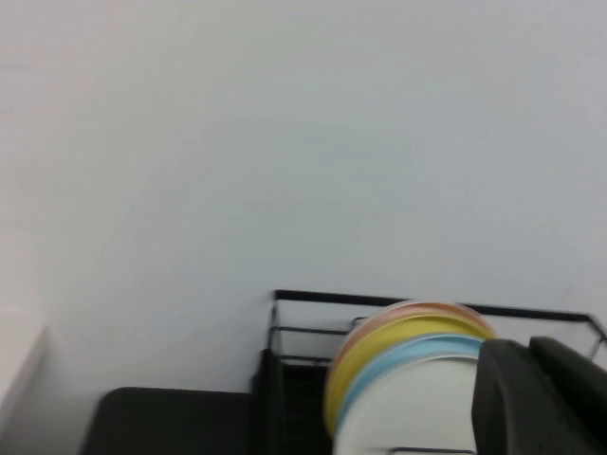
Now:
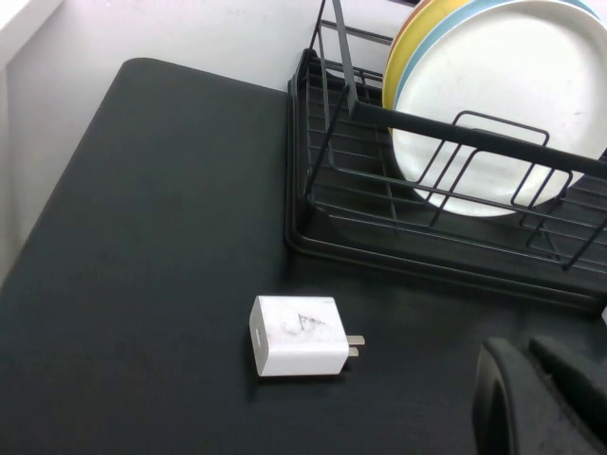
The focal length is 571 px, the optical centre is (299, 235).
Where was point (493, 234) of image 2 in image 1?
out of view
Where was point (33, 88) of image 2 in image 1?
[29, 422]
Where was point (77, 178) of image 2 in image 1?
out of view
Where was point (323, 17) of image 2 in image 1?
[277, 327]
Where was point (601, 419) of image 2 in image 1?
on the gripper
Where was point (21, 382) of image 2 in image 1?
out of view
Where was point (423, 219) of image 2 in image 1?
out of view
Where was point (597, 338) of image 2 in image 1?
out of view
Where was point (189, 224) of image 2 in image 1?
out of view
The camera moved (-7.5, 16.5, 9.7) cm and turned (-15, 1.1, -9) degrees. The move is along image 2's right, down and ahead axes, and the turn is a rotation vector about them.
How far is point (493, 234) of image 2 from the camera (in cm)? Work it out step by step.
Match in image 1: out of view, so can't triangulate
Estimated depth ≈ 50.6 cm
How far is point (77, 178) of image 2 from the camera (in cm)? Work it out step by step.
Match in image 1: out of view, so can't triangulate
Estimated depth ≈ 45.8 cm
